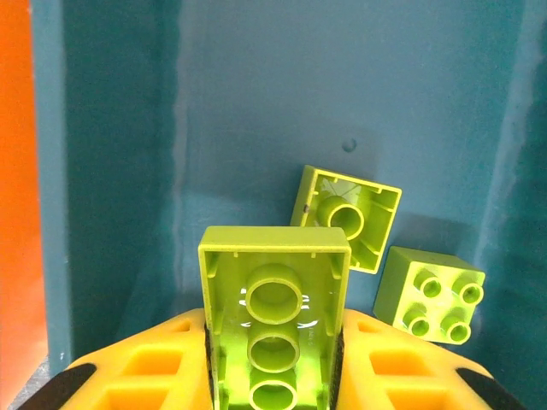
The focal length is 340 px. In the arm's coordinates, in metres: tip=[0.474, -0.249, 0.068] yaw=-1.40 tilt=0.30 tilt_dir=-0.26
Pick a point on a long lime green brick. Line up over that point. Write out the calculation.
Long lime green brick: at (274, 282)
Spot straight below the gripper: (273, 330)
Offset right in the image ≈ -0.002 m
Offset up in the image ≈ 0.021 m
Image right, in the arm's axes = (cos(yaw), sin(yaw)) = (cos(-1.40), sin(-1.40)) = (0.170, -0.985)
Image up, in the arm's axes = (-sin(yaw), cos(yaw)) = (0.985, 0.170)
Move = offset right * image right + offset up * image up = -0.002 * (0.170, -0.985) + 0.021 * (0.985, 0.170) = (0.020, 0.006) m
Target = tip + move = (0.474, -0.249) + (0.020, 0.006) = (0.494, -0.243) m
Length of the move = sqrt(0.020^2 + 0.006^2) = 0.021 m
Lined up to begin with (within 0.02 m)? 0.021 >= 0.02, so no
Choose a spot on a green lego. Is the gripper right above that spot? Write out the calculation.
Green lego: at (357, 205)
Spot straight below the gripper: (273, 330)
Offset right in the image ≈ 0.035 m
Offset up in the image ≈ 0.028 m
Image right, in the arm's axes = (cos(yaw), sin(yaw)) = (cos(-1.40), sin(-1.40)) = (0.170, -0.985)
Image up, in the arm's axes = (-sin(yaw), cos(yaw)) = (0.985, 0.170)
Move = offset right * image right + offset up * image up = 0.035 * (0.170, -0.985) + 0.028 * (0.985, 0.170) = (0.034, -0.030) m
Target = tip + move = (0.474, -0.249) + (0.034, -0.030) = (0.508, -0.279) m
Length of the move = sqrt(0.034^2 + (-0.030)^2) = 0.045 m
Lined up (within 0.02 m)? 0.045 >= 0.02, so no
